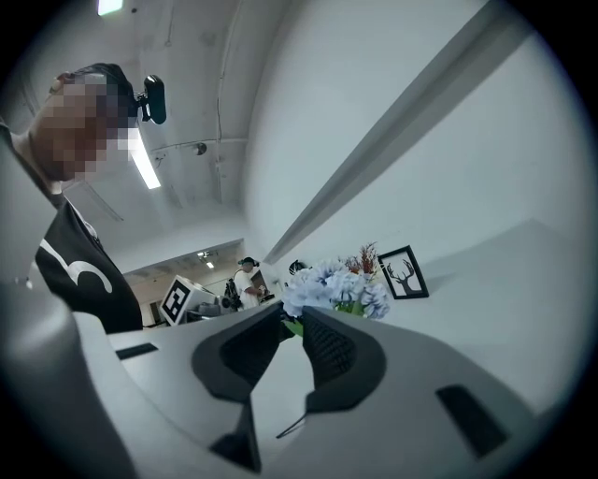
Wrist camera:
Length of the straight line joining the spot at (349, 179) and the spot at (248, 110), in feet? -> 5.5
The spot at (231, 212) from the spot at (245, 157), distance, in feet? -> 4.4
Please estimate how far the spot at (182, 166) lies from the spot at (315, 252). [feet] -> 8.1
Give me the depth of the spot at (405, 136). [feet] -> 1.7
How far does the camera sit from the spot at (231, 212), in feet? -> 9.8
